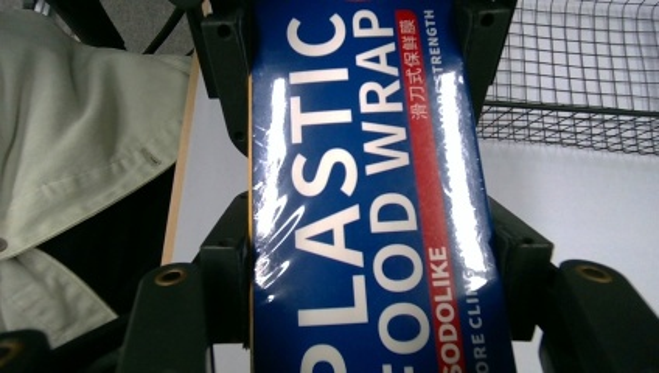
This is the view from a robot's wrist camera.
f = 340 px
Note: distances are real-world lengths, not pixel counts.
The distance separating point (62, 137) and point (64, 263) is roughly 0.11 metres.
A string stretched from point (574, 118) to point (64, 224) would measure 0.43 metres.
The straight-line distance between point (226, 143) and point (303, 78) is 0.23 metres.
The estimated depth of point (226, 143) from the camera is 0.28 metres.
